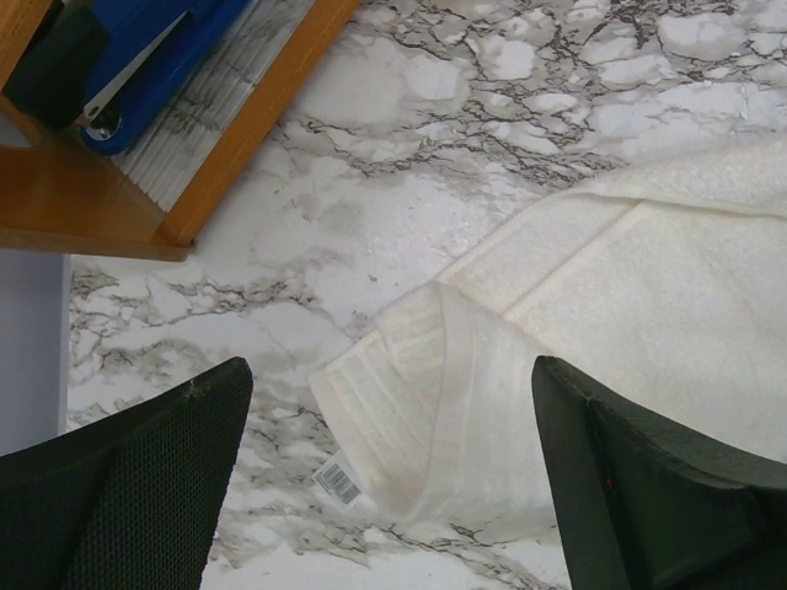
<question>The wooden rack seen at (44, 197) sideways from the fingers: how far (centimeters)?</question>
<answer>16.7cm left, more or less.</answer>
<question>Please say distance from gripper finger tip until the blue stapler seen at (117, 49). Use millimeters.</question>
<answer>I estimate 256mm.</answer>
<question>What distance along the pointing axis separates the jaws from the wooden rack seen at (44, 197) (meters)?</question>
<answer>0.117m.</answer>
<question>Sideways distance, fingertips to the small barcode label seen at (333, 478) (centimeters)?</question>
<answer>Should be 4.1cm left.</answer>
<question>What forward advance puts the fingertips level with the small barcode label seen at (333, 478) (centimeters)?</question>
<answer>3.9cm forward.</answer>
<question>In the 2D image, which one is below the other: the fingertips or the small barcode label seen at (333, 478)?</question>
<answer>The small barcode label seen at (333, 478) appears below the fingertips in the 2D image.</answer>
